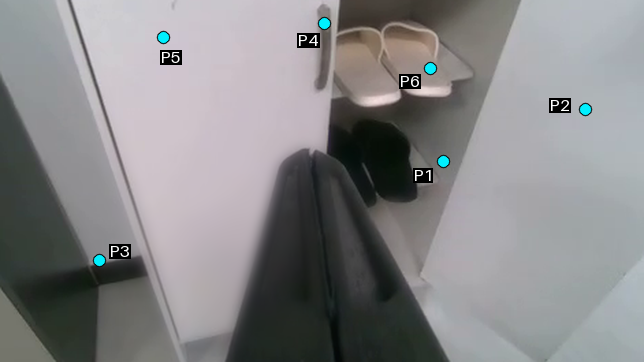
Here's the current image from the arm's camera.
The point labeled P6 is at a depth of 24.9 inches.
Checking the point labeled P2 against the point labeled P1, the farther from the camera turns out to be the point labeled P1.
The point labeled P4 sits 18.1 inches from the camera.
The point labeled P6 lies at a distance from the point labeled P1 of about 7.9 inches.
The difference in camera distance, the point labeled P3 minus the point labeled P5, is 21.4 inches.
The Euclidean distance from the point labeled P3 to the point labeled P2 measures 36.9 inches.
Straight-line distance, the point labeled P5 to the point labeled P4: 6.3 inches.
